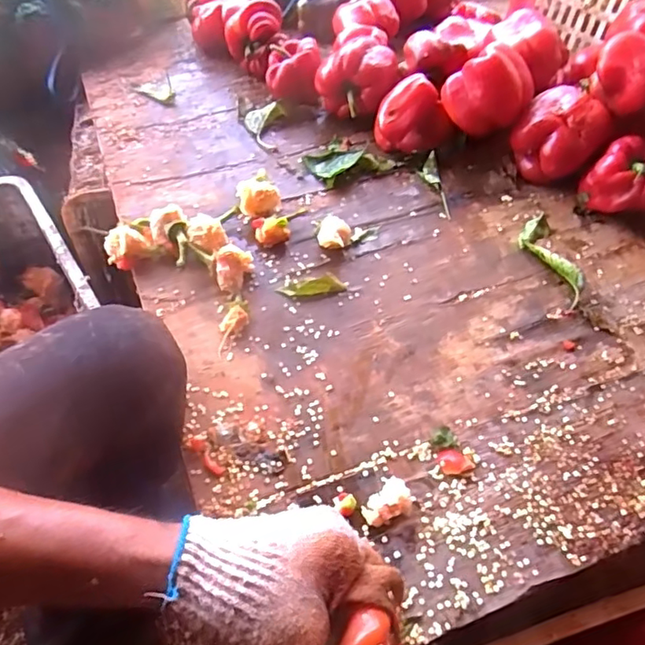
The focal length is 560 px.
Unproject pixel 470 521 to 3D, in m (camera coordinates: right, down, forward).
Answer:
(0.126, 0.170, 0.479)

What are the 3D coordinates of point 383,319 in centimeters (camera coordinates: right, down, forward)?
(6.5, -0.3, 59.9)

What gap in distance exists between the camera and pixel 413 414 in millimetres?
535

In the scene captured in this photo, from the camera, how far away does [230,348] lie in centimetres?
56.9

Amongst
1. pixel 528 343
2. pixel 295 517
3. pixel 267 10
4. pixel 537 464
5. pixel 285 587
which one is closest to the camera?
pixel 285 587

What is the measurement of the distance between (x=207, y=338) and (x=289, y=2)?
26.61 inches

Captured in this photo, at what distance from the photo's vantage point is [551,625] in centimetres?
50.4

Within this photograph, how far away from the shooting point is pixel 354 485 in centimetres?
49.4

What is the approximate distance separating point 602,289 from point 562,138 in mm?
191

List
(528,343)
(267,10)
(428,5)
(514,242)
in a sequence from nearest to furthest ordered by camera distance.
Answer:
1. (528,343)
2. (514,242)
3. (267,10)
4. (428,5)

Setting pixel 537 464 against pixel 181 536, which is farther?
pixel 537 464

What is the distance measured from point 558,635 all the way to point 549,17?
849mm

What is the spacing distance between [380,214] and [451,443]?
0.301m

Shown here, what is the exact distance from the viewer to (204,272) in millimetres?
626

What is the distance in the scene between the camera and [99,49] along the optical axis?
88.2 centimetres

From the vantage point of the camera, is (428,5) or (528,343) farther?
(428,5)

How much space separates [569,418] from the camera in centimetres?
54.0

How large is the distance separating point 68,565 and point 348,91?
665 millimetres

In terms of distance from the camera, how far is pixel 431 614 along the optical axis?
439mm

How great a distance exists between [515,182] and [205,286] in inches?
16.74

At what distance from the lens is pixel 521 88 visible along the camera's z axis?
0.685m

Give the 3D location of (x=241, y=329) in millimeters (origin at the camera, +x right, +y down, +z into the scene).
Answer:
(-84, 7, 579)

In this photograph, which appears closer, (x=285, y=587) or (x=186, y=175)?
(x=285, y=587)
